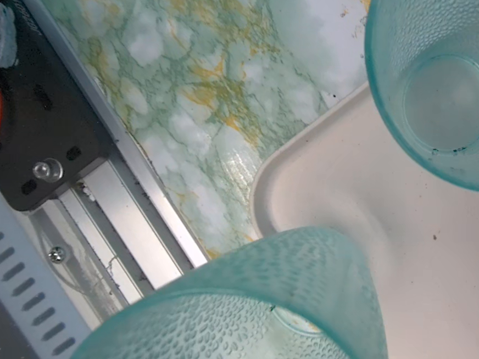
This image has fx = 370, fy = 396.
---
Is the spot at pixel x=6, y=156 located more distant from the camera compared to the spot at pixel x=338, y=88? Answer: Yes
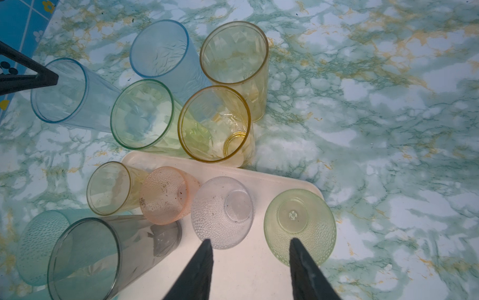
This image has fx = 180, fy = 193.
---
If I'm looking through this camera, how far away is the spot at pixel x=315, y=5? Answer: About 35.6 cm
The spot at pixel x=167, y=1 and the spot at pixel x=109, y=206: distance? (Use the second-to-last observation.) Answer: About 12.5 cm
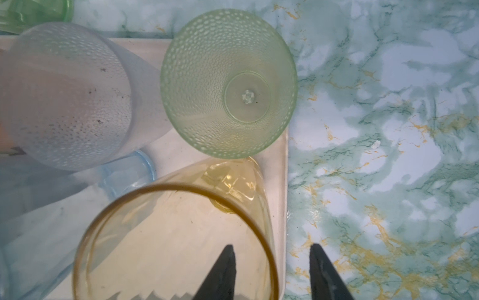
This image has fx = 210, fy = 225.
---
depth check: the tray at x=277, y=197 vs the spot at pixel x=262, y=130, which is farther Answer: The tray at x=277, y=197
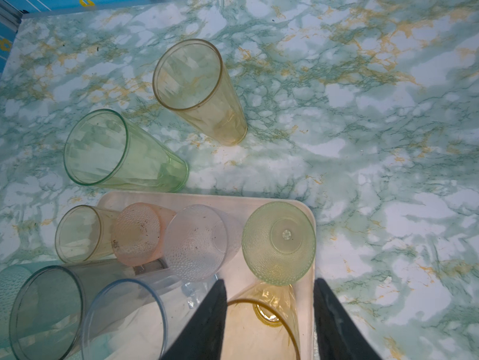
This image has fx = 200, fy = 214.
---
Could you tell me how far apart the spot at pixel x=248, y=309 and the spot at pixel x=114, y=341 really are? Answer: About 15.8 cm
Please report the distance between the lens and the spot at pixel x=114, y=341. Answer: About 20.6 cm
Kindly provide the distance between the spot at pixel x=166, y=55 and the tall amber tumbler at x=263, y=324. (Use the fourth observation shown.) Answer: About 34.6 cm
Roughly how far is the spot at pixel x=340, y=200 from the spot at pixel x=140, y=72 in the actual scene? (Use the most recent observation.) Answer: About 45.6 cm
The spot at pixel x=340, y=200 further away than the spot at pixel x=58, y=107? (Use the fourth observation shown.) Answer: No
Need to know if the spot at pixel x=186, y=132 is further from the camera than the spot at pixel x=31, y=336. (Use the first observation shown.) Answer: No
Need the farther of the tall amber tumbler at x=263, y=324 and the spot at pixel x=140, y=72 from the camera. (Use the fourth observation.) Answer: The spot at pixel x=140, y=72
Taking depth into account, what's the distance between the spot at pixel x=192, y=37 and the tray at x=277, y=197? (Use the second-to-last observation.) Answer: About 16.4 cm
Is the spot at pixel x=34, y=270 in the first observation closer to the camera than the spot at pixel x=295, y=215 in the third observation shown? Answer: No
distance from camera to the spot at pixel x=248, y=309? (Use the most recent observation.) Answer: About 29.5 cm
